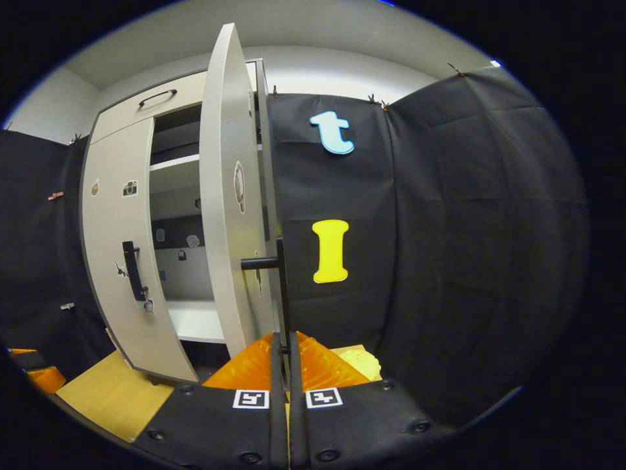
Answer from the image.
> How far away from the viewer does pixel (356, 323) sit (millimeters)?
917 millimeters
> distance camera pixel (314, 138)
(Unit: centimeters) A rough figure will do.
84 centimeters
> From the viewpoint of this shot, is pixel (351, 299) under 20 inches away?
no
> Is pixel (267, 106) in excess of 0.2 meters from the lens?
yes
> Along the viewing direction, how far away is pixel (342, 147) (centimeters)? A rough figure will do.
86 centimeters
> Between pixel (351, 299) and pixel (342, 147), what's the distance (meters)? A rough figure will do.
0.77 meters
